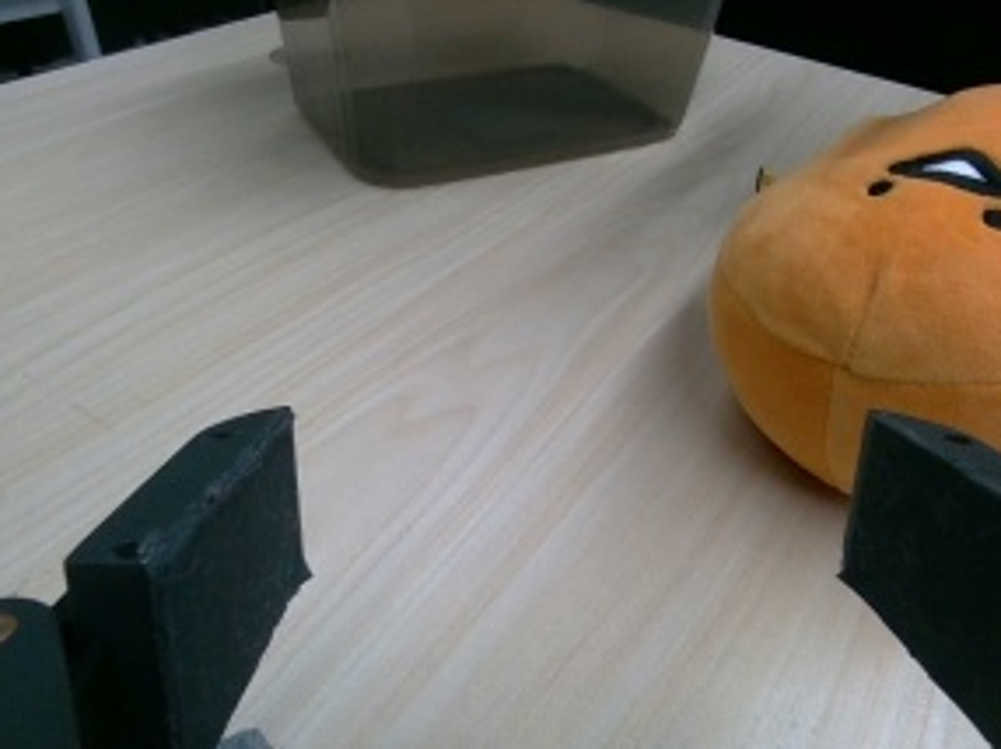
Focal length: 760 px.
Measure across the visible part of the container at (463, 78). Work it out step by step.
Physical size ≈ 21.1 cm
Edges: (292, 84), (694, 84)
Apparent size = 694 - 292 = 402 px
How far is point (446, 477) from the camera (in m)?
0.230
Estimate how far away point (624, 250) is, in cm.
33.4
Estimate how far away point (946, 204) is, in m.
0.175
